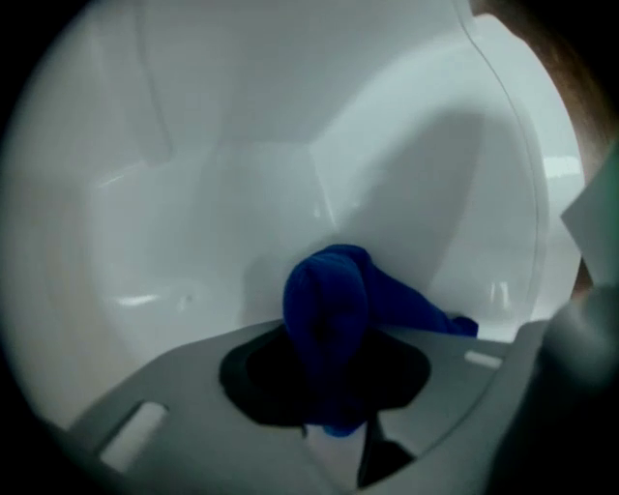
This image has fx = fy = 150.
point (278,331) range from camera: 6.6 cm
